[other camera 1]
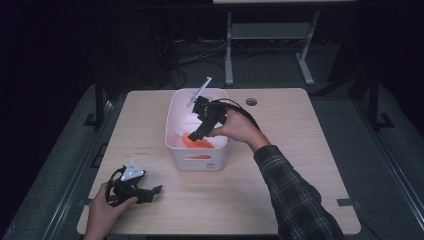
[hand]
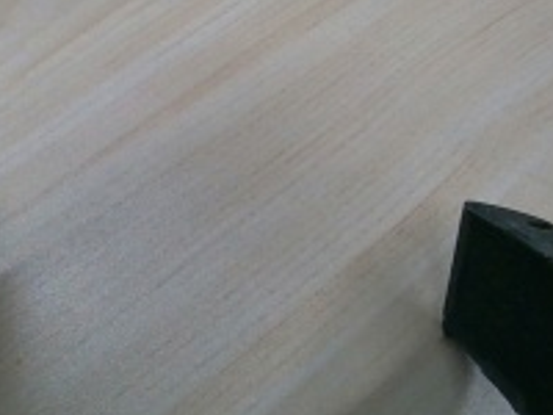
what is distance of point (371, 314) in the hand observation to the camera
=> 0.116 m
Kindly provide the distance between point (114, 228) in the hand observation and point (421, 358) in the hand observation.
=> 0.061 m
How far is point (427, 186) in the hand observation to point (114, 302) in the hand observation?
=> 0.067 m
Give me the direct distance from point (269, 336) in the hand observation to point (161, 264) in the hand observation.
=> 0.024 m
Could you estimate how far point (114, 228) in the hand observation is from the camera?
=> 0.114 m
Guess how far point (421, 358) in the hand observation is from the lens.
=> 0.115 m
